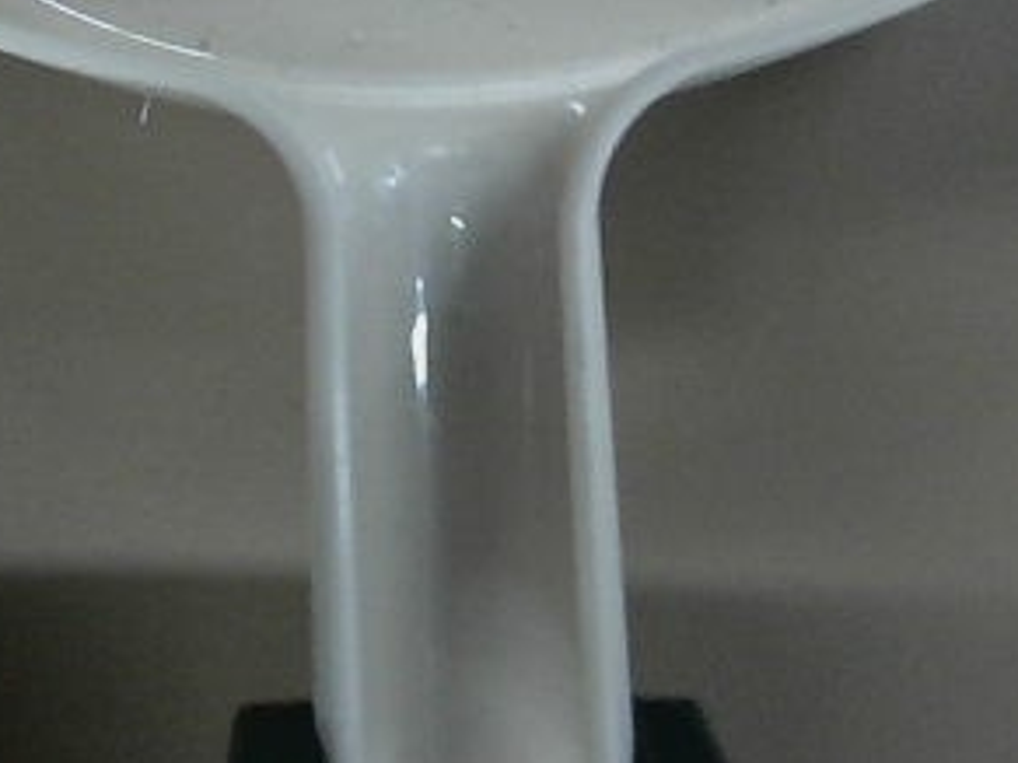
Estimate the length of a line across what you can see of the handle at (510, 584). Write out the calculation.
Real span ≈ 2.8 cm
Edge pixels: (316, 592), (620, 580)
Span in the image = √((620 − 316)² + (592 − 580)²) = 304 px
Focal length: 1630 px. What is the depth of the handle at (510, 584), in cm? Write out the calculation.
Depth = focal length × real span ÷ span in the image = 1630 × 2.8 ÷ 304 = 15.0 cm
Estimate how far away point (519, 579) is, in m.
0.154
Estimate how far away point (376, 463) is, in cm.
15.7
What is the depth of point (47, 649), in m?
0.231
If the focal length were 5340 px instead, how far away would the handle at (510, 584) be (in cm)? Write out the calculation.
Depth = focal length × real span ÷ span in the image = 5340 × 2.8 ÷ 304 = 49.2 cm
